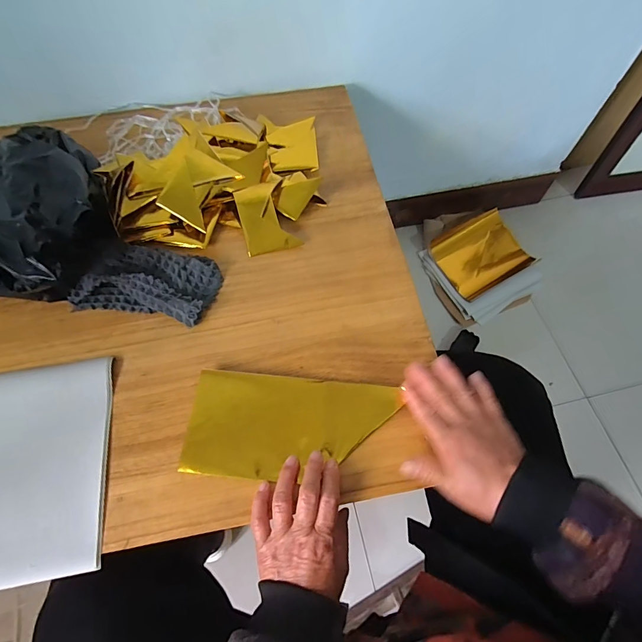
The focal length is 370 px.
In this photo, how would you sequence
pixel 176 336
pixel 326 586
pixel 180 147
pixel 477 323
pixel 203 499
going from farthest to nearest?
pixel 477 323
pixel 180 147
pixel 176 336
pixel 203 499
pixel 326 586

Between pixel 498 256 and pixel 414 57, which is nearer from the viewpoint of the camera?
pixel 414 57

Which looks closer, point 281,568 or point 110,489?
point 281,568

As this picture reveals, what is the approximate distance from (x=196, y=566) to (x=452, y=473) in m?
0.319

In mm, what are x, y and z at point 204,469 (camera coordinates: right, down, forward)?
(-119, 152, 379)

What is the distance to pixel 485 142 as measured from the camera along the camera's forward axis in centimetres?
91.8

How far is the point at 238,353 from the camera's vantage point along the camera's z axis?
1.441 ft

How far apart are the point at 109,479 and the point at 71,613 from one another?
114 mm

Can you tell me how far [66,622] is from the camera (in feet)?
1.114

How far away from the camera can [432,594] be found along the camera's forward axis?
1.200 feet

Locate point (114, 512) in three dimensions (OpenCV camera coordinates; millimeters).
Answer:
(-204, 189, 364)

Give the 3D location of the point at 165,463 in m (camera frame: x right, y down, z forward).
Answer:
(-0.162, 0.148, 0.386)

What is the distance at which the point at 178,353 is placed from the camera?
17.35 inches

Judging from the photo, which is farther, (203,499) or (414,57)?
(414,57)

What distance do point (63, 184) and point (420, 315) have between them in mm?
479

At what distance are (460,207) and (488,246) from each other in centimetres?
14.7

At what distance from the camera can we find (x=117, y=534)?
14.00 inches

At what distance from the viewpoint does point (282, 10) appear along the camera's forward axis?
75.6 centimetres

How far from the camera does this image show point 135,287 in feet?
1.525

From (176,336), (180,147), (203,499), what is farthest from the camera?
(180,147)

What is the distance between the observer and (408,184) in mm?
959

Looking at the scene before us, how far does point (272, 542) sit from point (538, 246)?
4.189 ft

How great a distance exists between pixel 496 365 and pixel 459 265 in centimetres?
59.5
